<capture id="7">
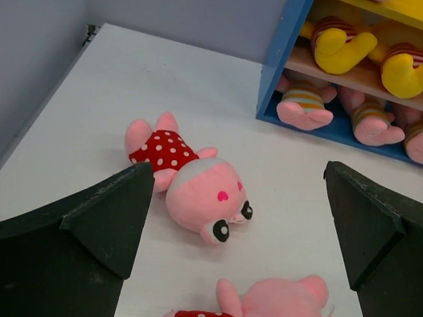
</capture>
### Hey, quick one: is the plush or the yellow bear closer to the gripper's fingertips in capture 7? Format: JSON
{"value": "plush"}

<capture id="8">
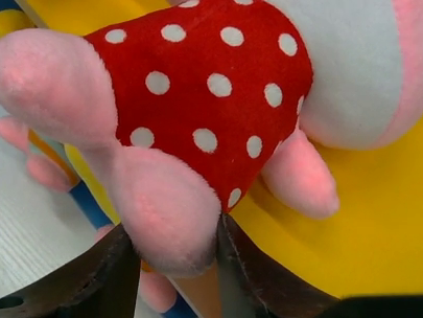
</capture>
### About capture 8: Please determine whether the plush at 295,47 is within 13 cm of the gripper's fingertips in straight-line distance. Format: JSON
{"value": true}

